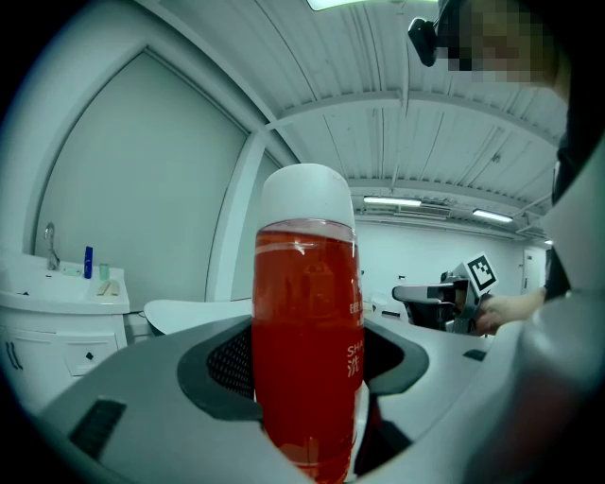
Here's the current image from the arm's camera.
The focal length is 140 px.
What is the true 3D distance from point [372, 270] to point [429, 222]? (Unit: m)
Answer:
approx 1.94 m
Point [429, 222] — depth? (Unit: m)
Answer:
2.84 m from the camera.
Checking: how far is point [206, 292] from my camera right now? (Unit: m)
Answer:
Maybe 1.33 m.
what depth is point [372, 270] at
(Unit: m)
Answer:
It's about 3.65 m away.
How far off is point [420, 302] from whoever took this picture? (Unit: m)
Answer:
It's roughly 0.18 m from the lens.
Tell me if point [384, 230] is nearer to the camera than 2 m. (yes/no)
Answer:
No.
